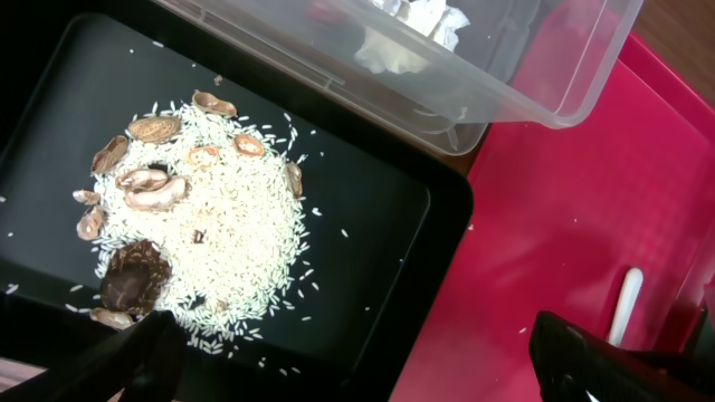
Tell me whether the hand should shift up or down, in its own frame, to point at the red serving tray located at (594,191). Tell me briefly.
Move down.
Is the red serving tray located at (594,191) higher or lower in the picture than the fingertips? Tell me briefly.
In the picture, the red serving tray located at (594,191) appears higher than the fingertips.
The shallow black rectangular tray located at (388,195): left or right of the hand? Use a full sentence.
From the hand's current position, the shallow black rectangular tray located at (388,195) is to the right.
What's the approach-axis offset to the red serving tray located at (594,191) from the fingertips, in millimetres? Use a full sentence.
Ignoring sideways offset, the red serving tray located at (594,191) is ahead of the fingertips along the approach axis by 218 millimetres.
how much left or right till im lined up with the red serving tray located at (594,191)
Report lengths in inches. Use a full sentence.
The sideways correction needed to align the end effector with the red serving tray located at (594,191) is 8.2 inches to the right.
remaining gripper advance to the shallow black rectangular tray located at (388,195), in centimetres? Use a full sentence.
The approach-axis offset between the TCP and the shallow black rectangular tray located at (388,195) is 16.5 centimetres.
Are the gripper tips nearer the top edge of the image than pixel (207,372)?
Yes.
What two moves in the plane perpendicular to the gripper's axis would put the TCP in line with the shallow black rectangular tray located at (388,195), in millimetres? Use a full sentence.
It's 22 millimetres to the right and 38 millimetres down in the gripper's frame.
